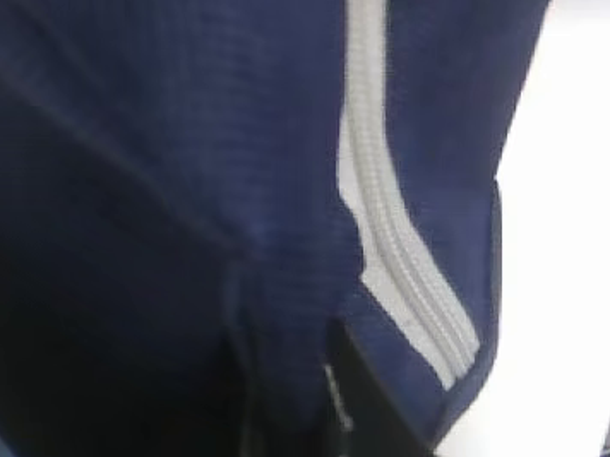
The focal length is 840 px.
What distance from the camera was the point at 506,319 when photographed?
332mm

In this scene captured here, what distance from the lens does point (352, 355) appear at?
0.11 meters

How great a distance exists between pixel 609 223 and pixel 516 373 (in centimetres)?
7.9

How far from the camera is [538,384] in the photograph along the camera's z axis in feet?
1.06

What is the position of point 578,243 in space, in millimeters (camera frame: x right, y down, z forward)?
(110, 6, 349)

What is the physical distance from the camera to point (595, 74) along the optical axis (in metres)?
0.38

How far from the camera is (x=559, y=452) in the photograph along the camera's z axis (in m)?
0.31

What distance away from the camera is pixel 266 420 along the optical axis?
0.09 metres

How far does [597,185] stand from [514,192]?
0.119 feet

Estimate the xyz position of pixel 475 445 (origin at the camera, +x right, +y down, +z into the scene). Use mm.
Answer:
(60, 77, 311)

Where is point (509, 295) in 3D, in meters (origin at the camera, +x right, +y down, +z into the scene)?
(0.079, 0.026, 0.335)

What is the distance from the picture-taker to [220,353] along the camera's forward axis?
105 mm

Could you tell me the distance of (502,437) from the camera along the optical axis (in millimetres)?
313

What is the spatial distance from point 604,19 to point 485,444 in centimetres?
20.9

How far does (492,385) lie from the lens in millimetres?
320
